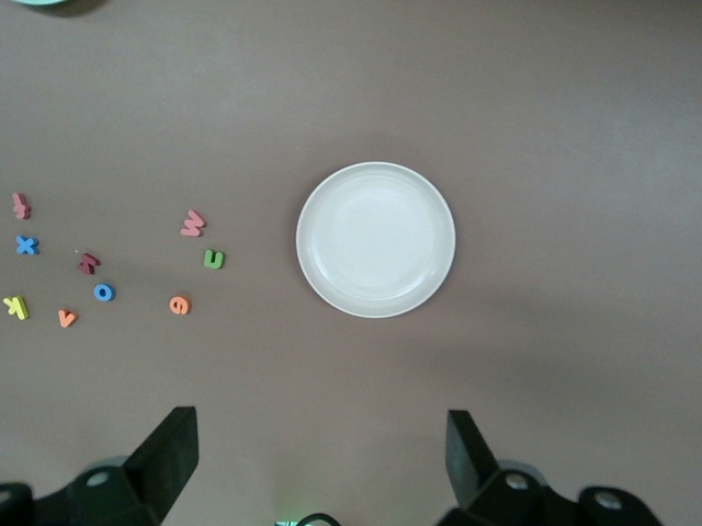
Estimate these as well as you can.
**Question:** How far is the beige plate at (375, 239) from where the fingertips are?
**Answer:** 40.0 cm

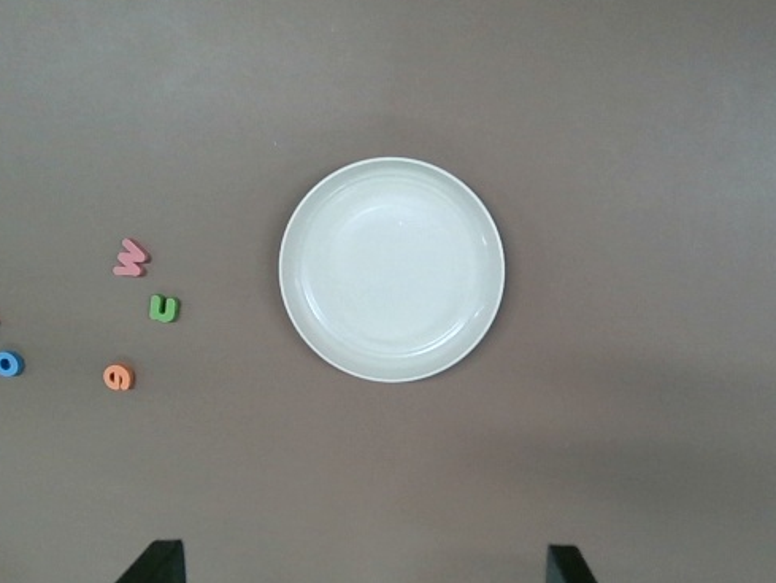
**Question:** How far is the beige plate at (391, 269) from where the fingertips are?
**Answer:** 41.3 cm

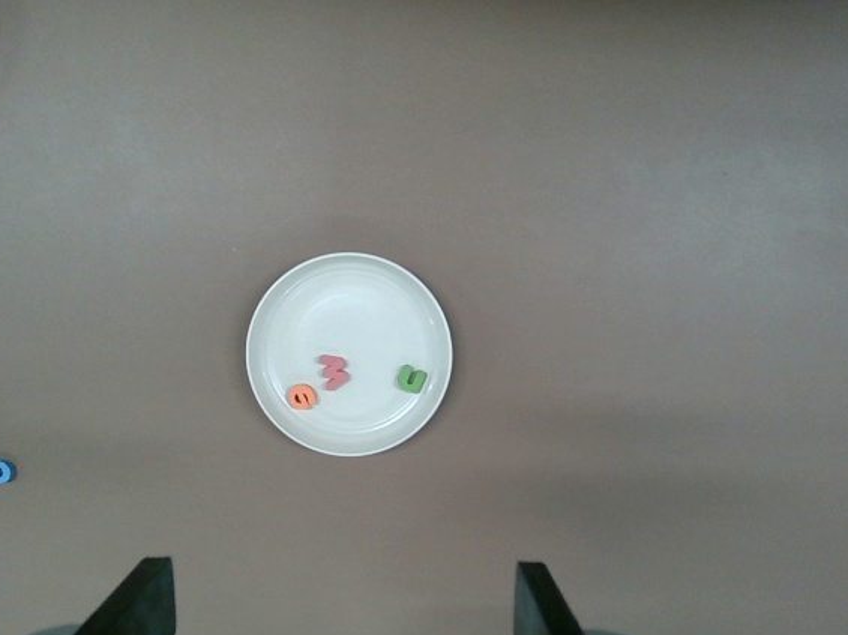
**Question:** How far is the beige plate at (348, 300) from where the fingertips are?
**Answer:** 42.4 cm

